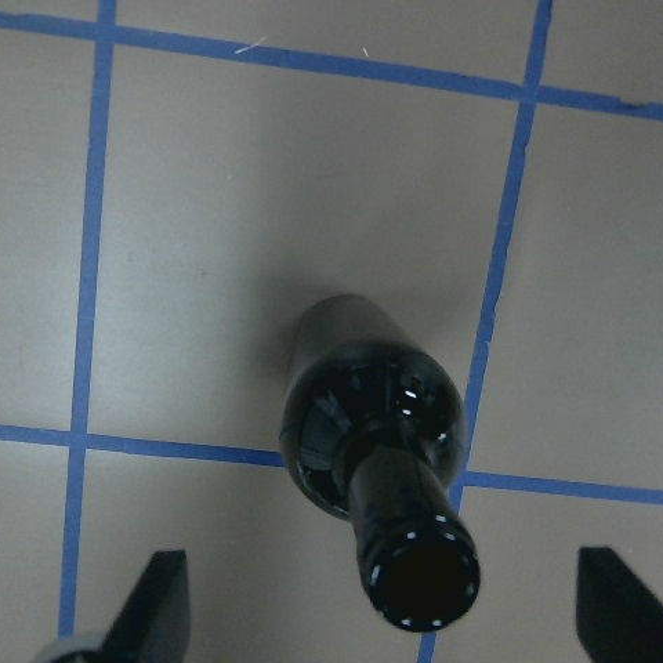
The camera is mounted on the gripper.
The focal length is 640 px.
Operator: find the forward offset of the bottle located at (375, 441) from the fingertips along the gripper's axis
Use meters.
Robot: 0.053m
